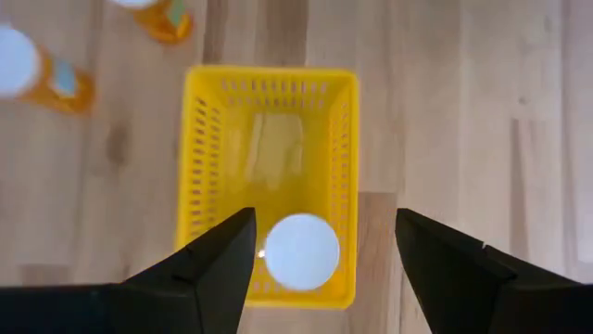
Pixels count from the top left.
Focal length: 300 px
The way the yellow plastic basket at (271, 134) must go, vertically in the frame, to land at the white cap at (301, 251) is down.
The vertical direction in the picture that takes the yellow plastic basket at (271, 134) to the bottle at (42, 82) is up.
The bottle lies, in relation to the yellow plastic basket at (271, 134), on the left side of it in the image.
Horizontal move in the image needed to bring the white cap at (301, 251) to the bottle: left.
